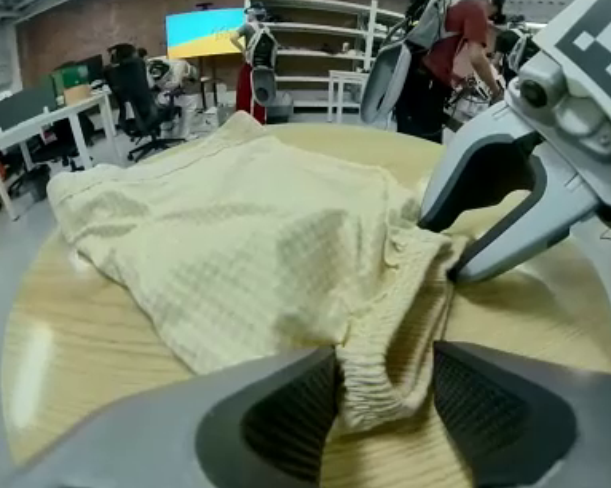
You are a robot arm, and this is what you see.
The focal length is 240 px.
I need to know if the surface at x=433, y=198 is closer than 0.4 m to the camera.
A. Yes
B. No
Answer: A
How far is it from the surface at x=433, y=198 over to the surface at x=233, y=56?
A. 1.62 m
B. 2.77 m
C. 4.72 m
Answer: C
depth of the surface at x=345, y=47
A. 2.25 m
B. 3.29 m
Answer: B
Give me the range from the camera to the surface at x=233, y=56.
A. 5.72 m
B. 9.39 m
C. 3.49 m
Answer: C
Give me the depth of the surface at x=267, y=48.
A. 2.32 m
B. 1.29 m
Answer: A
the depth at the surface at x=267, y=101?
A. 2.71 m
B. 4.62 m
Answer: A
